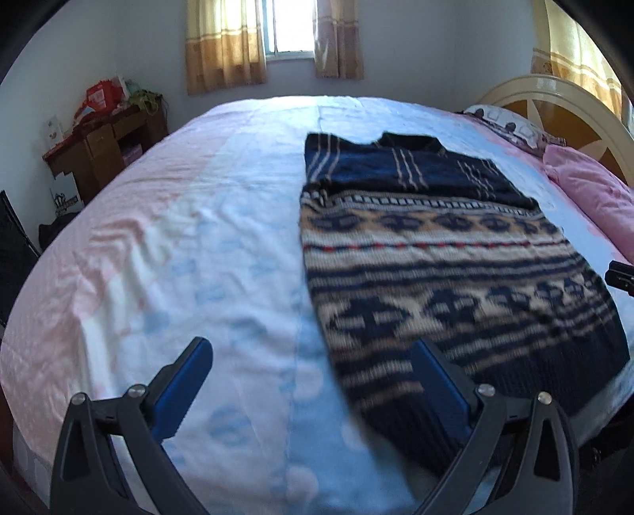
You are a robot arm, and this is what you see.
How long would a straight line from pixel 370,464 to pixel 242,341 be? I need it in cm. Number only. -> 13.1
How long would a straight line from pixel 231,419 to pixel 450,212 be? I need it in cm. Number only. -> 34.0
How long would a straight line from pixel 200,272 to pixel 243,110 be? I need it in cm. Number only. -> 93.8
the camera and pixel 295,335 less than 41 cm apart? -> Yes
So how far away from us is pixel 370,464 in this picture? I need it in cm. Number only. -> 11.5
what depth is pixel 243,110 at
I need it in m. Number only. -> 0.844
